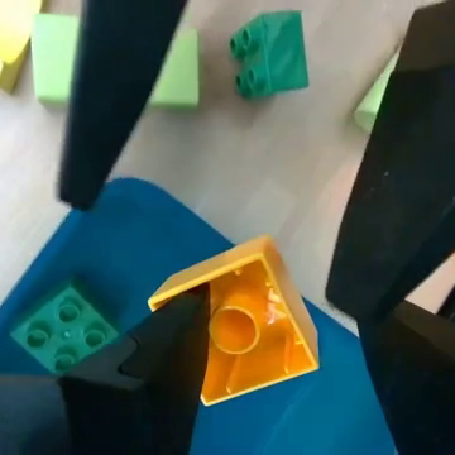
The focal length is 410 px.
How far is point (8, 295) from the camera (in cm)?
18.2
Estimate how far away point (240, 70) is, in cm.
19.3
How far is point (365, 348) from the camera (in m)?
0.098
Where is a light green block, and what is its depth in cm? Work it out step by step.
Pixel: (363, 119)
Edges: (360, 126), (397, 53)
Span in pixels = √((397 − 360)² + (126 − 53)²) = 82 px
Actual span ≈ 4.4 cm
Distance from the camera = focal length × actual span ÷ span in pixels = 410 × 4.4 ÷ 82 = 22.0 cm
